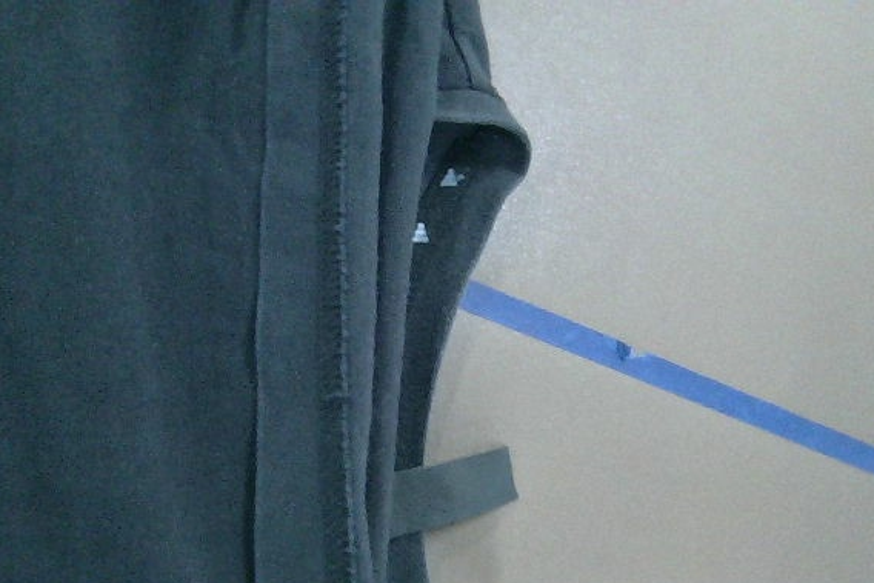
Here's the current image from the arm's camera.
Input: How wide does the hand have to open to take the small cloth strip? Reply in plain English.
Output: The small cloth strip is roughly 0.017 m across.
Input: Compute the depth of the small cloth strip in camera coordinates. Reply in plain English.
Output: The distance between the lens and the small cloth strip is 0.194 m.
